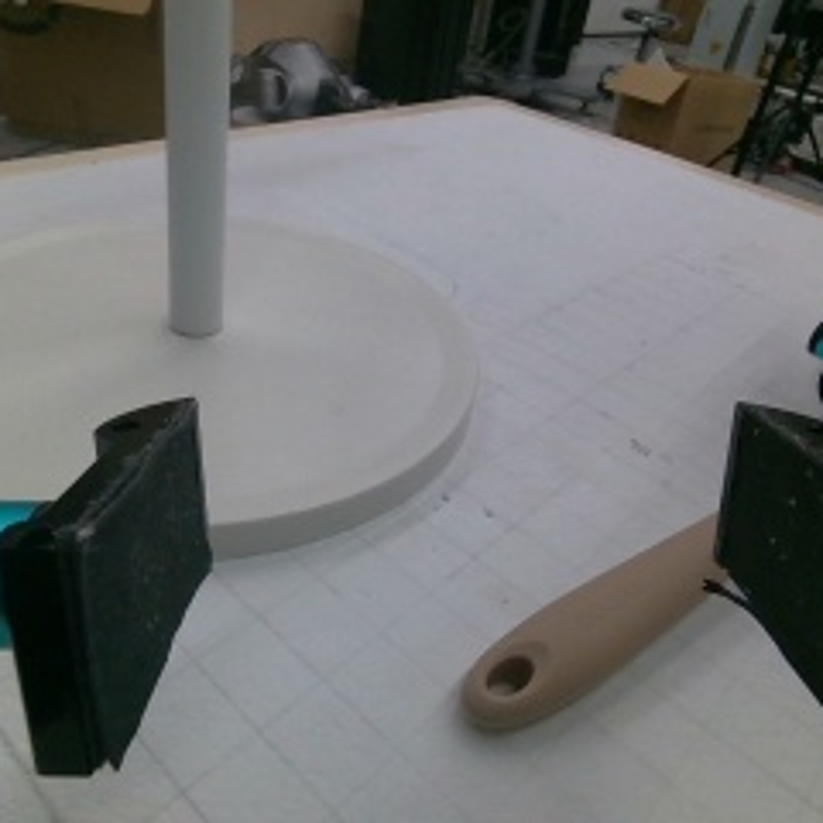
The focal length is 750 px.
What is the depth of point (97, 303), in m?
0.280
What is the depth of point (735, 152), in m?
2.997
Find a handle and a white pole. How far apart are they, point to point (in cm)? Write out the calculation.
Handle: at (601, 625), depth: about 18.3 cm
White pole: at (197, 197), depth: about 24.1 cm
Gap in the image plane: about 16.7 cm
Depth gap = 24.1 - 18.3 = 5.8 cm
Straight-line distance = sqrt(gap in the image plane^2 + depth gap^2) = sqrt(16.7^2 + 5.8^2) = 17.7 cm
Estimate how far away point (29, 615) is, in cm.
6.7
